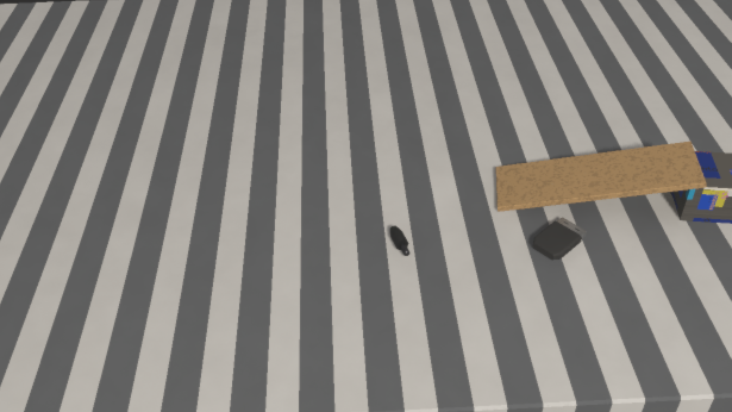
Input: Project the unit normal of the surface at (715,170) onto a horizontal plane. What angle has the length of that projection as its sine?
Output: 0°.
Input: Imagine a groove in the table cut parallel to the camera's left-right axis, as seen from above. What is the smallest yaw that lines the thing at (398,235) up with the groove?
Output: 71°.
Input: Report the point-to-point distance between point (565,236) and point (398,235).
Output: 13.6 cm.
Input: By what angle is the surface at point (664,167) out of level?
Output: 14°.
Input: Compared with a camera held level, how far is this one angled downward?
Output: 41°.
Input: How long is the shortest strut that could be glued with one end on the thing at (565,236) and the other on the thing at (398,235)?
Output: 10.0 cm.
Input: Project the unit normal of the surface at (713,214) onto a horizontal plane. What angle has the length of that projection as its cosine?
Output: 0°.
